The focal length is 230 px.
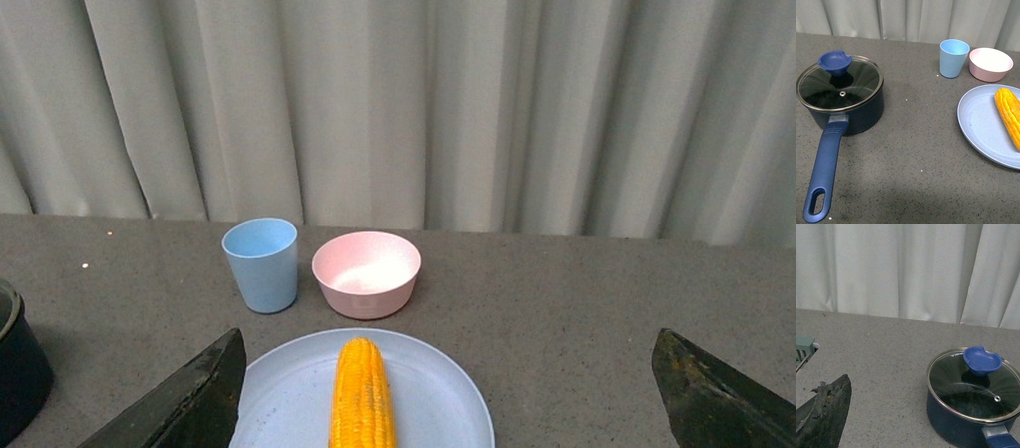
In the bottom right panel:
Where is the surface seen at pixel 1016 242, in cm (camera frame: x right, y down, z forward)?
(28.3, -24.4, 57.5)

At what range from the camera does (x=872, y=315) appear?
0.74 m

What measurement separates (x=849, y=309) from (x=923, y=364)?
0.34 m

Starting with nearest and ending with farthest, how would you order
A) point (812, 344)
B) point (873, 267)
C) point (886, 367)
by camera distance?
point (886, 367) → point (812, 344) → point (873, 267)

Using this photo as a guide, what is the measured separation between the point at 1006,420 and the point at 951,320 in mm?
435

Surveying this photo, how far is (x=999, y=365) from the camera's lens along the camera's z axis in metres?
0.34

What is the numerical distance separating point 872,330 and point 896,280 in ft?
0.53

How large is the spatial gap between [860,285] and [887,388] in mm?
357

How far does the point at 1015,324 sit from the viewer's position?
68.8 cm

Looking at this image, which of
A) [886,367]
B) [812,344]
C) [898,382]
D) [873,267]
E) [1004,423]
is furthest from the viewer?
[873,267]

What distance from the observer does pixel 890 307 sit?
720 millimetres

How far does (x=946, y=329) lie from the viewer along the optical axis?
68.4cm

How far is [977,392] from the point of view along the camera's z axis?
0.36m

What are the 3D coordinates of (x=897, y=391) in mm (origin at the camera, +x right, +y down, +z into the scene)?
(-21, 114, 468)

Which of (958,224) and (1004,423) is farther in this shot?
(958,224)

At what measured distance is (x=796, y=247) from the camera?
65.2 centimetres

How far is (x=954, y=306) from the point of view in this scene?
68.0 cm

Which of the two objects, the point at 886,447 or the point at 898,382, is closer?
the point at 886,447

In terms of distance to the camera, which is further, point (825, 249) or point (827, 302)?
point (827, 302)

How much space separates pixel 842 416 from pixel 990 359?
1.024 ft

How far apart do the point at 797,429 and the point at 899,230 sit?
0.62m

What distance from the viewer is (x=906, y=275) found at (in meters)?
0.67

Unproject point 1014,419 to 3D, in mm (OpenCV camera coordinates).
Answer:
(159, 126, 326)
